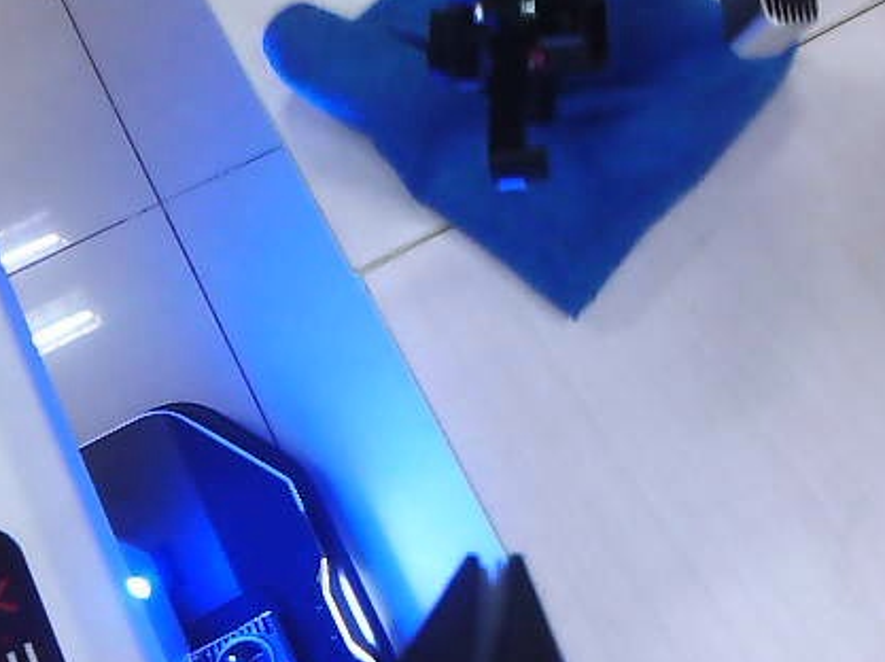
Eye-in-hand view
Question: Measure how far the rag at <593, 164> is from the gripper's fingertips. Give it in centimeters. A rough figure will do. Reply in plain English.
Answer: The rag at <593, 164> is 29 centimetres away.

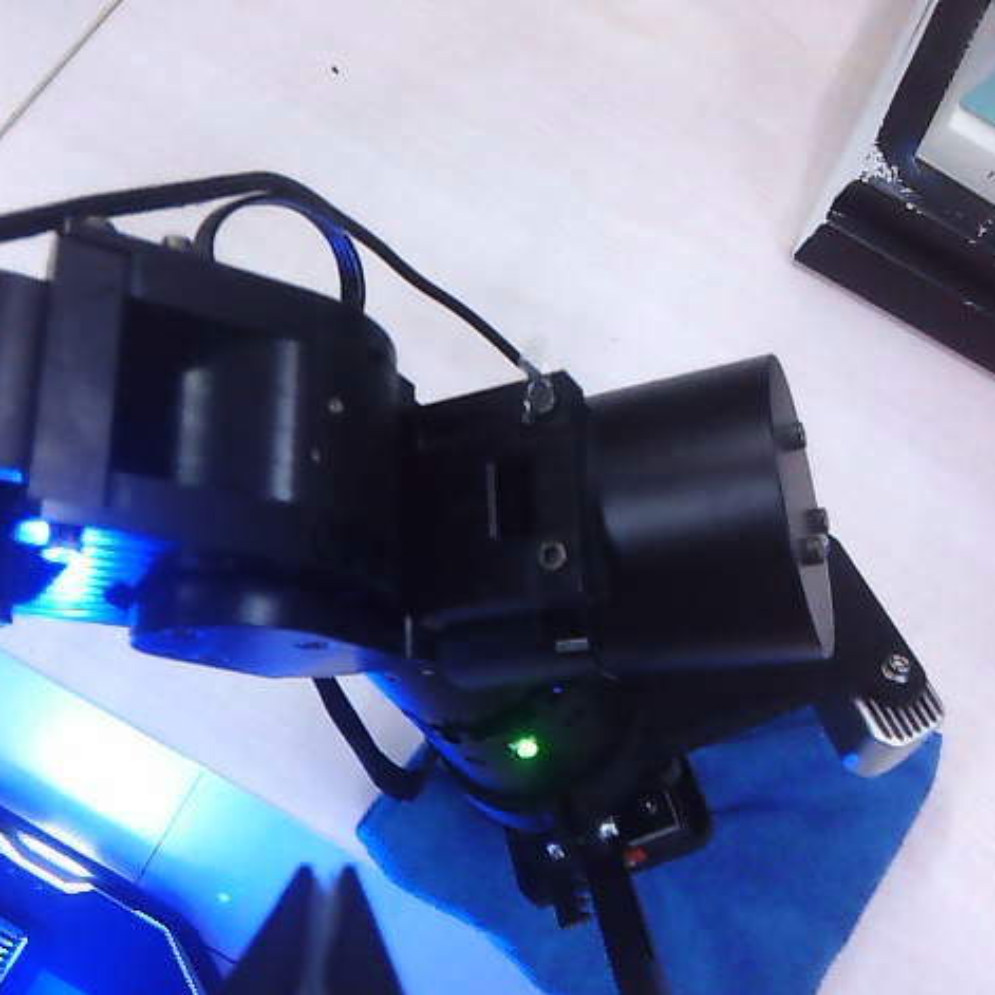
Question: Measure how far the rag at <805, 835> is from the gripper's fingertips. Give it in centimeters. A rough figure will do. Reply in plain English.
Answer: The rag at <805, 835> is 29 centimetres away.

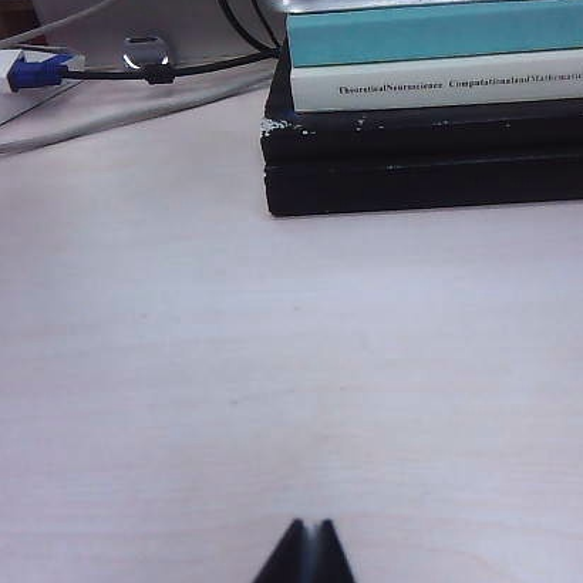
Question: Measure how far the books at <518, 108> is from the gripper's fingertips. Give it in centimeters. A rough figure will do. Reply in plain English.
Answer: The books at <518, 108> is 31 centimetres away.

